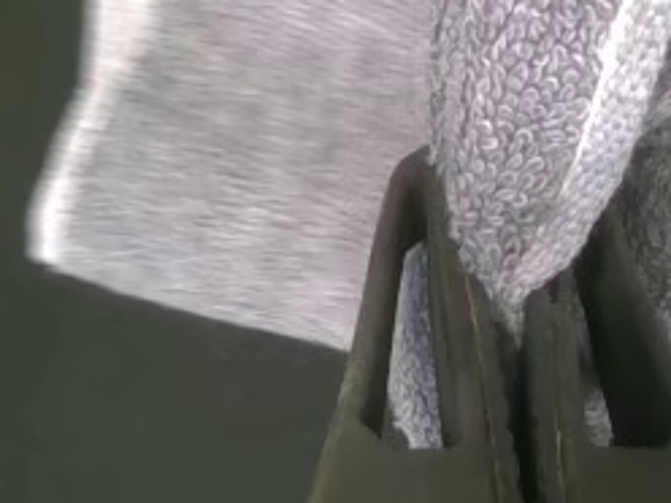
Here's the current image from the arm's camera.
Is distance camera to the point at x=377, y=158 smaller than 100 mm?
No.
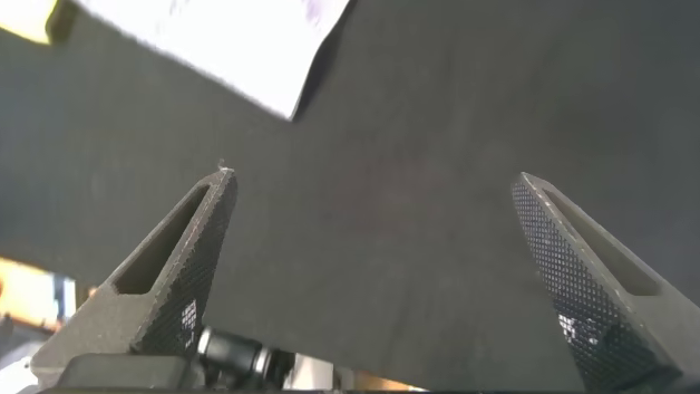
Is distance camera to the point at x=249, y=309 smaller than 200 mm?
No.
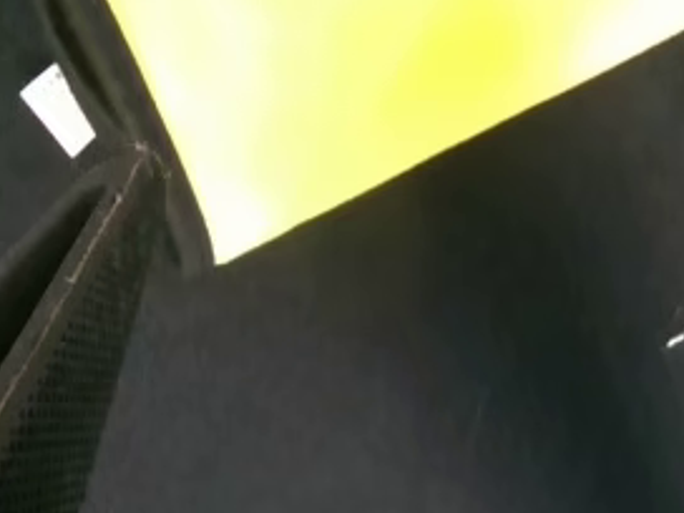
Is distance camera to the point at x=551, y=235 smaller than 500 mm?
Yes.
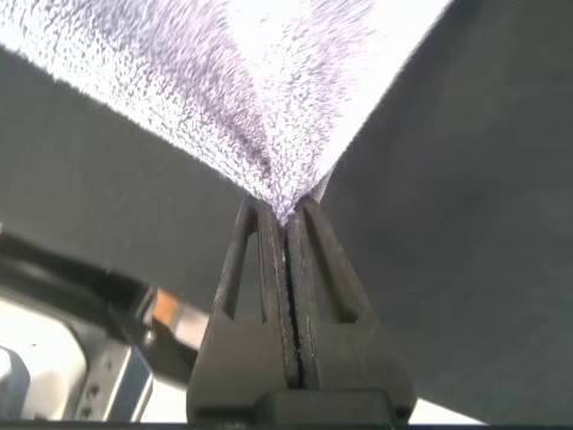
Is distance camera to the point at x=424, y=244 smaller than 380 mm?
Yes.
